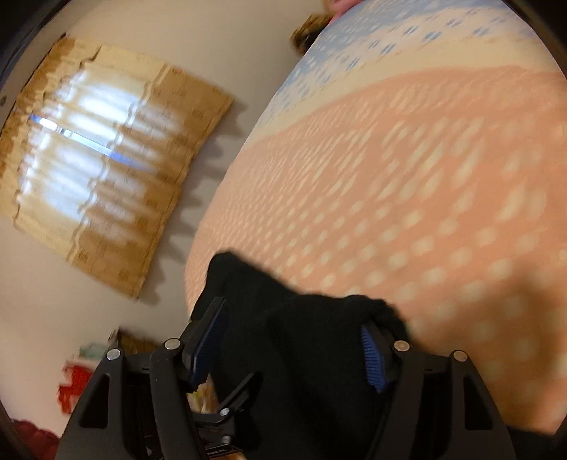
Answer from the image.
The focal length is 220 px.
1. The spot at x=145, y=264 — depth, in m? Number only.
1.209
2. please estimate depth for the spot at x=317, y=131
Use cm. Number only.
25.4
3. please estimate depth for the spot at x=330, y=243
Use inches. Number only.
6.4
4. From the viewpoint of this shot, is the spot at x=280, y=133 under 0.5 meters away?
yes
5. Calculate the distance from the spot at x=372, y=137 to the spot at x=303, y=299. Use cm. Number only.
15.0
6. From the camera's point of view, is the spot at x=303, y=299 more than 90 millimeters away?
yes
